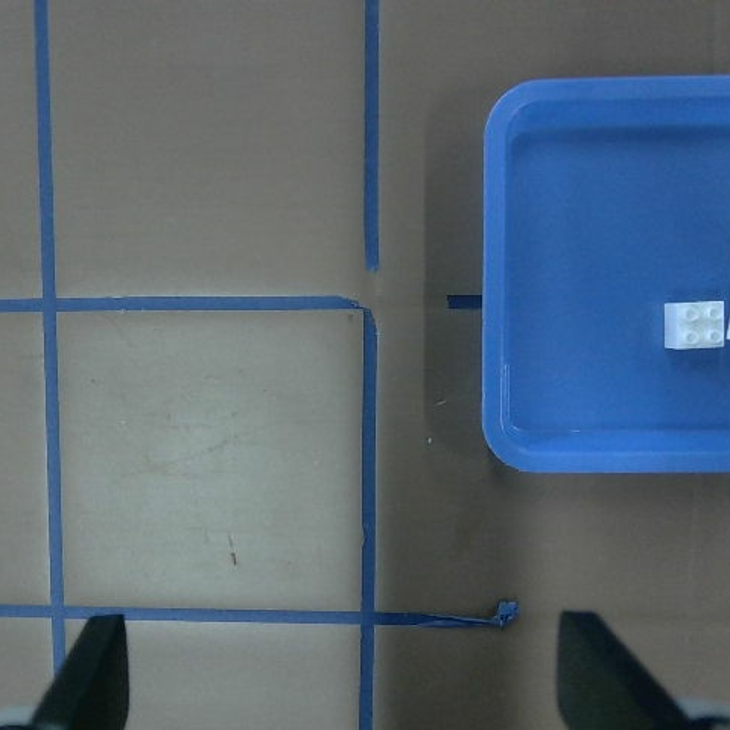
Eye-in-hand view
**Question:** Estimate the left/right move needed to align the gripper with the block near <694, 323>.
(A) left 264 millimetres
(B) right 264 millimetres
**Answer:** B

**Question:** Along the gripper frame's vertical axis, how far is the block near <694, 323> from where the gripper points?
(A) up 51 millimetres
(B) down 51 millimetres
**Answer:** A

